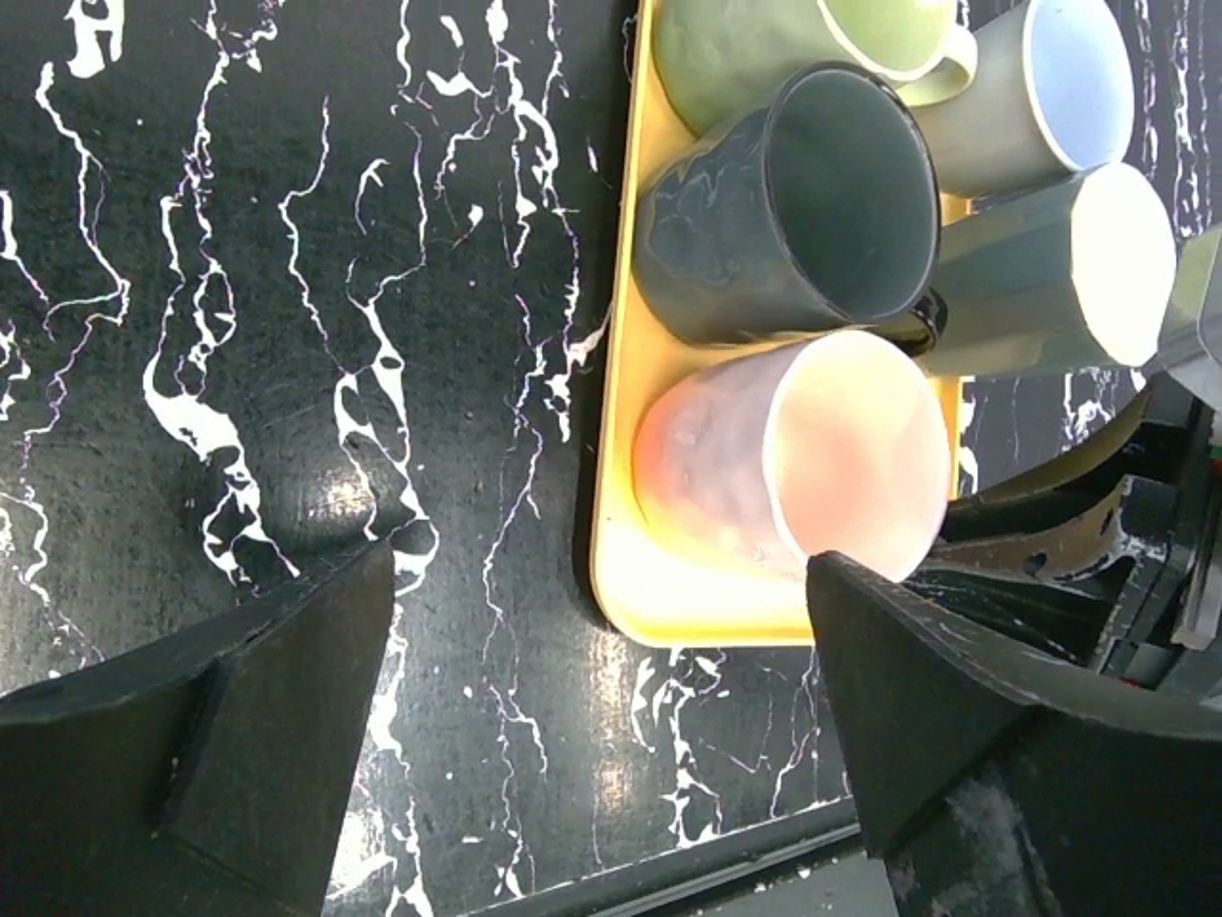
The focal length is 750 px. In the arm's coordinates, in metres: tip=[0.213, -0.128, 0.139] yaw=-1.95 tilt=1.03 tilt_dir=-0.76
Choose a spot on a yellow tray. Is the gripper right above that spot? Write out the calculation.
Yellow tray: pixel (669, 600)
Spot straight below the gripper: (410, 535)
Offset right in the picture ≈ 0.109 m
Offset up in the picture ≈ -0.029 m
Picture right, in the arm's axes = (cos(yaw), sin(yaw)) = (cos(-1.95), sin(-1.95)) = (-0.370, -0.929)
Picture up, in the arm's axes = (-sin(yaw), cos(yaw)) = (0.929, -0.370)
Move = offset right · picture right + offset up · picture up = 0.109 · (-0.370, -0.929) + (-0.029) · (0.929, -0.370) = (-0.067, -0.091) m
New position = tip + move = (0.213, -0.128) + (-0.067, -0.091) = (0.146, -0.219) m
Length of the move = √((-0.067)² + (-0.091)²) = 0.113 m
Lined up (within 0.02 m)? 0.113 ≥ 0.02, so no
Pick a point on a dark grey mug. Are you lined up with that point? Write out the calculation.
Dark grey mug: pixel (745, 266)
Spot straight below the gripper: (410, 535)
Offset right in the picture ≈ 0.089 m
Offset up in the picture ≈ 0.093 m
Picture right, in the arm's axes = (cos(yaw), sin(yaw)) = (cos(-1.95), sin(-1.95)) = (-0.370, -0.929)
Picture up, in the arm's axes = (-sin(yaw), cos(yaw)) = (0.929, -0.370)
Move = offset right · picture right + offset up · picture up = 0.089 · (-0.370, -0.929) + 0.093 · (0.929, -0.370) = (0.053, -0.117) m
New position = tip + move = (0.213, -0.128) + (0.053, -0.117) = (0.266, -0.245) m
Length of the move = √(0.053² + (-0.117)²) = 0.128 m
Lined up (within 0.02 m)? 0.128 ≥ 0.02, so no
